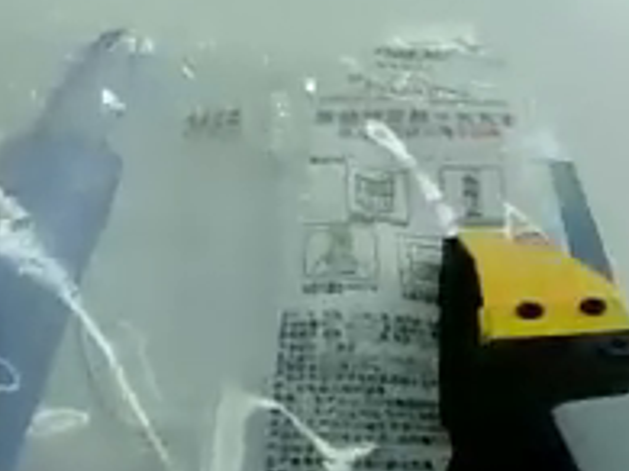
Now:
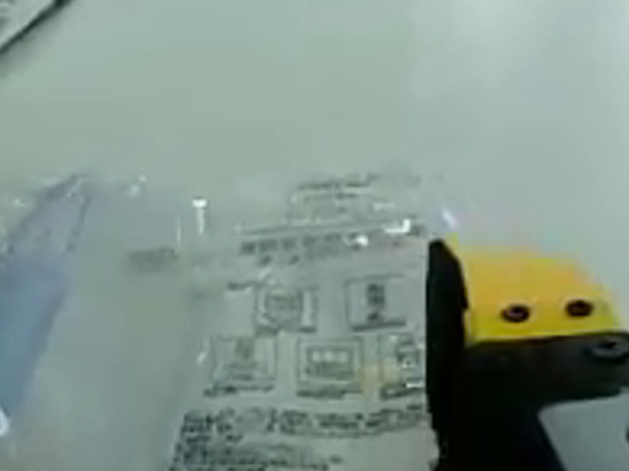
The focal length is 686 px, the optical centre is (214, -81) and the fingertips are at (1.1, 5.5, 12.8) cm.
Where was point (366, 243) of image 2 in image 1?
[457, 127]
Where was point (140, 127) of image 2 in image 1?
out of view
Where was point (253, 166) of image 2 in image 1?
[359, 28]
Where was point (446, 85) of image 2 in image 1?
out of view
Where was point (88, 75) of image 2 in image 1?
out of view
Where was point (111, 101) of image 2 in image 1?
out of view
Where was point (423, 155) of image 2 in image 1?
[531, 46]
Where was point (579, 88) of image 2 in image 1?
out of view
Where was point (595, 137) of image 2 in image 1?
out of view
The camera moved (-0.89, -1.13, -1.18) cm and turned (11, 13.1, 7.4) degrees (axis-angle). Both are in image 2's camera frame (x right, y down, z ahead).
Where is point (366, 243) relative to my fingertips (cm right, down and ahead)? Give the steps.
Match in image 1: (457, 127)
Lens distortion: too large to triangulate
Depth ≈ 17.5 cm
Right of the camera ≈ 4.3 cm
Down from the camera ≈ 9.2 cm
Offset = (right, down, depth) − fingertips = (4.3, 9.2, 17.5) − (1.1, 5.5, 12.8) = (3.2, 3.7, 4.7) cm
Between the fingers? no
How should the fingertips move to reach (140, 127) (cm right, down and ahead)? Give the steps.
Match in image 1: out of view, so can't triangulate
Depth ≈ 24.9 cm
Right of the camera ≈ -2.8 cm
Down from the camera ≈ 7.9 cm
Offset = (right, down, depth) − fingertips = (-2.8, 7.9, 24.9) − (1.1, 5.5, 12.8) = (-3.9, 2.4, 12.1) cm
Between the fingers? no
